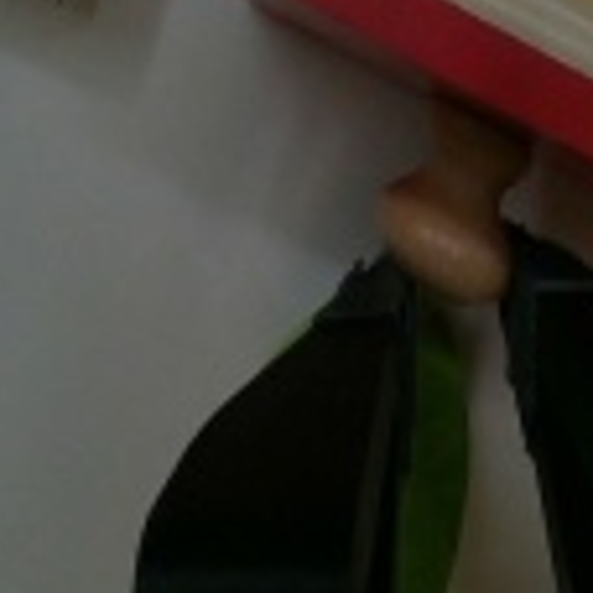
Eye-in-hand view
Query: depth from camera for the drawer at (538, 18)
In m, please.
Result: 0.090m
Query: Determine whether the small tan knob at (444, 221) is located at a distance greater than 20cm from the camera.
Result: no
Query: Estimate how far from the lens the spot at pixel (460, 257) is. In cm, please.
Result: 12.2cm
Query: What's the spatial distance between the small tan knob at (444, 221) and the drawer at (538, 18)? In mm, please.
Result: 37mm
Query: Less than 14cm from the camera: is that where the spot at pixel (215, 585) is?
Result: yes
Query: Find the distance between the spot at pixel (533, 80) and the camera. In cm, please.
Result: 9.0cm
